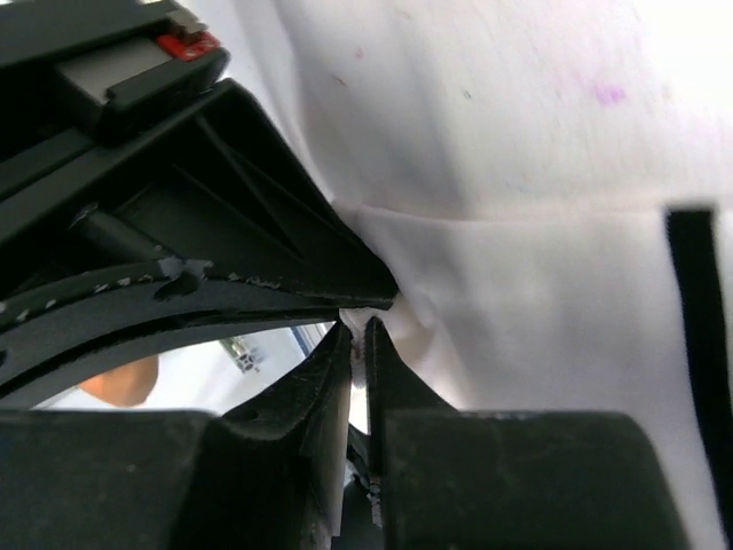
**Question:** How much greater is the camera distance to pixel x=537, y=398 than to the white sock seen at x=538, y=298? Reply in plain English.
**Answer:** About 2.2 cm further away.

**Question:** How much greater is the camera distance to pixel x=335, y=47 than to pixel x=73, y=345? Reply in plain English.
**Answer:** About 3.5 cm further away.

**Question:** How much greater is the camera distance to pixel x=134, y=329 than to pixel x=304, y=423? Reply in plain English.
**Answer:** About 3.0 cm further away.

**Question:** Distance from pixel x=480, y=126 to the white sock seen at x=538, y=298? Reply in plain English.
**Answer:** It's about 4.1 cm.

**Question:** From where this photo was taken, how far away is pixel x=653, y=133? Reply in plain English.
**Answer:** It's roughly 6.5 cm from the lens.

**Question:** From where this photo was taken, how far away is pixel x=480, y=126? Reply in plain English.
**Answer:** It's about 9.0 cm away.

